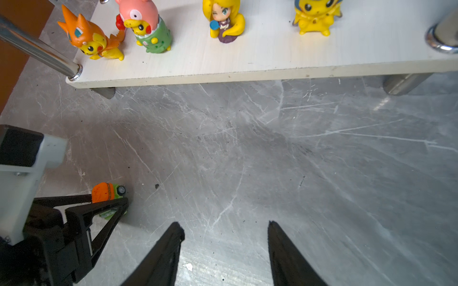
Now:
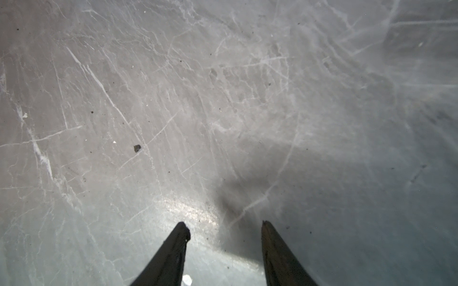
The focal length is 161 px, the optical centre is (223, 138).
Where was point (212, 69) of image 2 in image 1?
[198, 136]
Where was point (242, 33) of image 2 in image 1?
[212, 116]
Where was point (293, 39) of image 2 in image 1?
[237, 118]
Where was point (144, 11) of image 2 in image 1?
[160, 107]
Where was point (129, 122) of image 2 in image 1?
[151, 171]
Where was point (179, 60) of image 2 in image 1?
[180, 133]
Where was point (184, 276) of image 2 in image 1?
[187, 265]
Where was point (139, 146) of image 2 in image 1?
[158, 185]
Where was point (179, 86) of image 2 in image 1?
[180, 147]
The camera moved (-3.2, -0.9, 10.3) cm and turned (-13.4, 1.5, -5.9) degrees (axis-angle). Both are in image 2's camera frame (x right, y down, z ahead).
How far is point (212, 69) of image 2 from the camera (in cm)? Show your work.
In image 1: (198, 136)
Lens distortion: small, but non-square pixels can throw off triangulation
Estimated depth ≈ 13.5 cm
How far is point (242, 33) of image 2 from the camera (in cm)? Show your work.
In image 1: (212, 116)
Lens distortion: small, but non-square pixels can throw off triangulation
Estimated depth ≈ 13.1 cm
